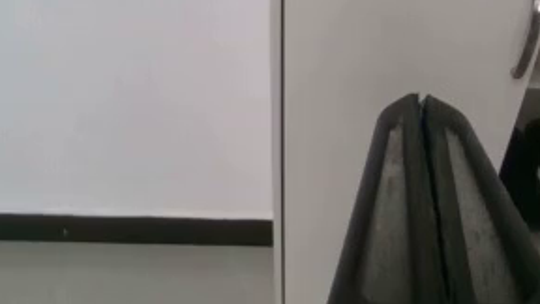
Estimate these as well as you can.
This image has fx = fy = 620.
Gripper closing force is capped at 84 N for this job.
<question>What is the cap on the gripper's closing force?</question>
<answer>The closing force is capped at 84 N.</answer>
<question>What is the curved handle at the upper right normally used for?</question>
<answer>Pulling something open or closed</answer>
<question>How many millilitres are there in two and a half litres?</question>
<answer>There are 2,500 millilitres in two and a half litres.</answer>
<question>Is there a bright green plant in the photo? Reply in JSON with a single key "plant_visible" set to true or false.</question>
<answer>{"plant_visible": false}</answer>
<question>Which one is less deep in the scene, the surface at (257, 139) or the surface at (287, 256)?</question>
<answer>the surface at (287, 256)</answer>
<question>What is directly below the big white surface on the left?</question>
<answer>A dark horizontal strip</answer>
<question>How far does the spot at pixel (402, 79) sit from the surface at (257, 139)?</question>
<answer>~0.413m</answer>
